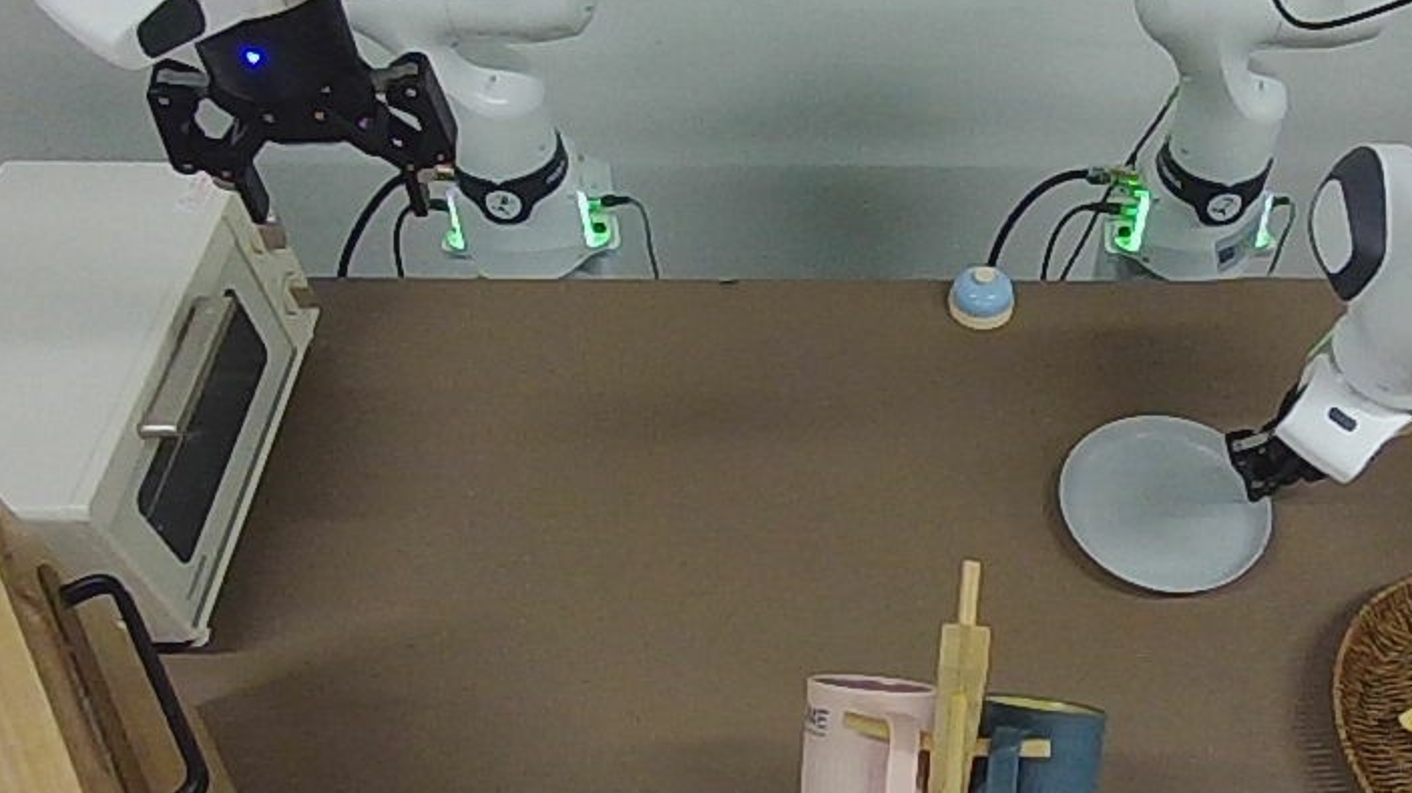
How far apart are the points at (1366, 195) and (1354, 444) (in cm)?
17.3
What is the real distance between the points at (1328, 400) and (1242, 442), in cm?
12.3
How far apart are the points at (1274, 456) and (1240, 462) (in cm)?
2.9
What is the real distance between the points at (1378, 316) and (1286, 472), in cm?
21.7
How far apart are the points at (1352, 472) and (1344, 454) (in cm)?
1.4
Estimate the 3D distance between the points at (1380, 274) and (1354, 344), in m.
0.055
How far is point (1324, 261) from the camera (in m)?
0.875
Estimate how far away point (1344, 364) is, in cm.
87.6
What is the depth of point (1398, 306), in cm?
81.1
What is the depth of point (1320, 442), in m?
0.882
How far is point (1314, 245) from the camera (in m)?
0.888
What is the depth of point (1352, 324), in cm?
87.3
